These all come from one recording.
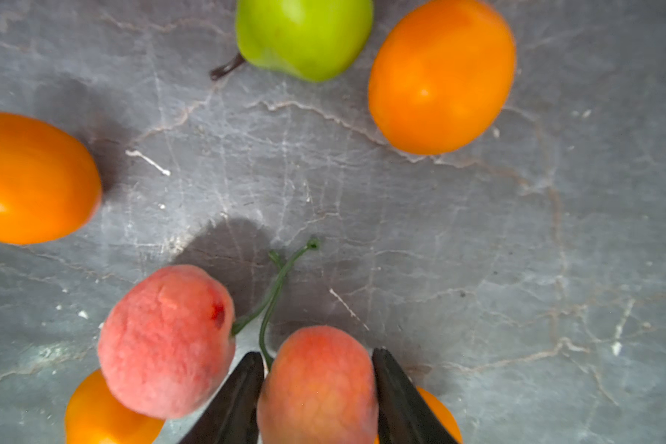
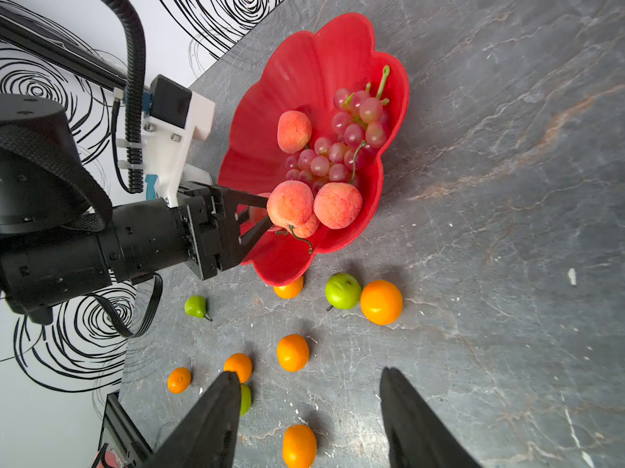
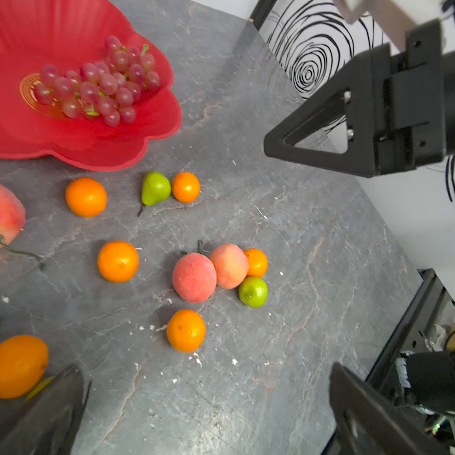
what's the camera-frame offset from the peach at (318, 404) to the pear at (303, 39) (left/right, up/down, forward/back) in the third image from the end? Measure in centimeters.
0.3 left, 8.2 up and 1.6 back

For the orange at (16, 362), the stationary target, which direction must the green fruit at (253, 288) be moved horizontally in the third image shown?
left

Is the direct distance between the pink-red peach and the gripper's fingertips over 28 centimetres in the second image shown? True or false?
false

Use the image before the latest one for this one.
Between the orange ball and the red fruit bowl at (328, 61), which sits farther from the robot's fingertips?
red fruit bowl

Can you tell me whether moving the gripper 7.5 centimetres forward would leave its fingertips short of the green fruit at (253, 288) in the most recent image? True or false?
true

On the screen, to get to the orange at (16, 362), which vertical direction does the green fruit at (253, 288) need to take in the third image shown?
down

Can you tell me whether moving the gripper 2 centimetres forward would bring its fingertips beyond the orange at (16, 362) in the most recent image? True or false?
false

